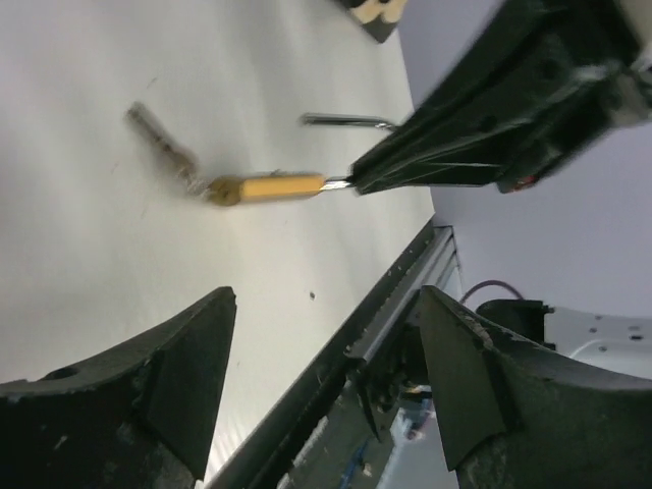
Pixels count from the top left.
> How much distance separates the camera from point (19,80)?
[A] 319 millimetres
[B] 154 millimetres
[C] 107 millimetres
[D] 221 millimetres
B
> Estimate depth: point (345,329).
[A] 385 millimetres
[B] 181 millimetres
A
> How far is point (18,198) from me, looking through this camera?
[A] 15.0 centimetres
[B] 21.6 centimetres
A
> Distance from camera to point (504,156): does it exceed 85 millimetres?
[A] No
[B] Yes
B
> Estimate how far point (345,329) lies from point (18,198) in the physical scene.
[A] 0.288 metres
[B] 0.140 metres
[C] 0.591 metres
A
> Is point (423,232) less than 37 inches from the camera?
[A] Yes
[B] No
A
